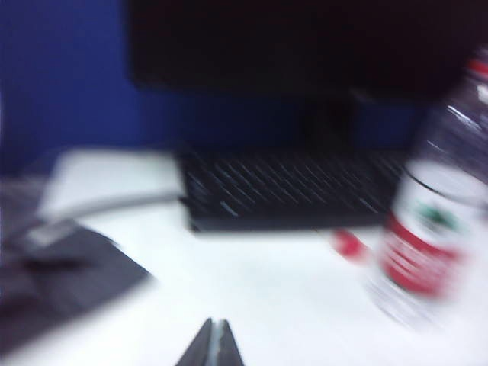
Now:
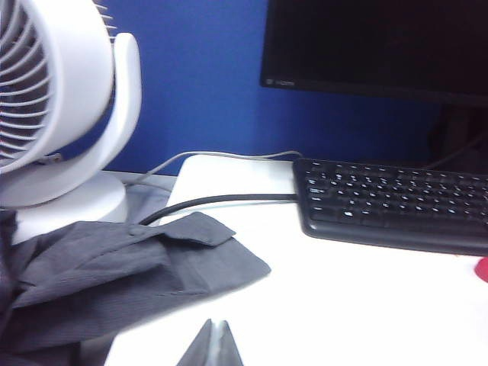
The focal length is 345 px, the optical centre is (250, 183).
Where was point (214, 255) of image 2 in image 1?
[90, 268]
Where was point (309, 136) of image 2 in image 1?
[195, 127]
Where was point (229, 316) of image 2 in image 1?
[107, 328]
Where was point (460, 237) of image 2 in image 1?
[321, 216]
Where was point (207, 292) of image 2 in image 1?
[79, 308]
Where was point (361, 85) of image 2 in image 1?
[231, 83]
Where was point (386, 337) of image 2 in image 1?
[254, 318]
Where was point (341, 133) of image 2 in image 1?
[225, 123]
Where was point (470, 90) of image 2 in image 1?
[326, 84]
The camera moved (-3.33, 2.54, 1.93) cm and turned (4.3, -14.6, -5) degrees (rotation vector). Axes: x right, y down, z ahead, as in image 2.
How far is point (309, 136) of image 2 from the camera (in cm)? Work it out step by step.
In image 1: (195, 127)
Lens distortion: small
Without the rotation = (195, 127) rotated by (-4.3, 14.6, 5) degrees = (287, 153)
Shift in x = 287 - 309 = -22 px
Pixels from centre = 287 - 250 = 37 px
Depth = (focal length · move right - pixels from centre · move ahead) / shift = (345 · (-3.33) - 37 · 1.93) / (-22) = (-1148.85 - 71.41) / (-22) = -1220.26 / (-22) = 55.5 cm
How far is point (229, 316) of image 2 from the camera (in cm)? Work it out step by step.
In image 1: (107, 328)
Lens distortion: small
Without the rotation = (107, 328) rotated by (-4.3, 14.6, 5) degrees = (187, 339)
Shift in x = 187 - 229 = -42 px
Pixels from centre = 187 - 250 = -63 px
Depth = (focal length · move right - pixels from centre · move ahead) / shift = (345 · (-3.33) - (-63) · 1.93) / (-42) = (-1148.85 - (-121.59)) / (-42) = -1027.26 / (-42) = 24.5 cm
